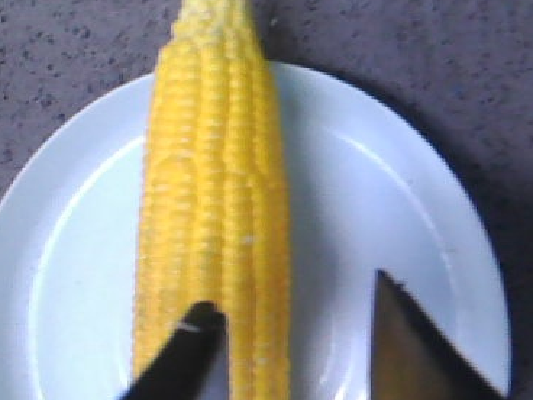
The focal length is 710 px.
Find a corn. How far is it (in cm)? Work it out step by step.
Pixel: (213, 229)
Opposite edges: (139, 233), (287, 233)
Size in pixels = 287 − 139 = 148 px
True size ≈ 4.3 cm
Distance from the camera = focal length × true size / size in pixels = 710 × 4.3 / 148 = 20.6 cm
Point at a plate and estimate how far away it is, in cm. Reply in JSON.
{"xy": [377, 200], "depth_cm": 24.0}
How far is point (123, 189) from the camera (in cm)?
26.0
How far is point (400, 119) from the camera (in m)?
0.224
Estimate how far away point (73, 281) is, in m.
0.262
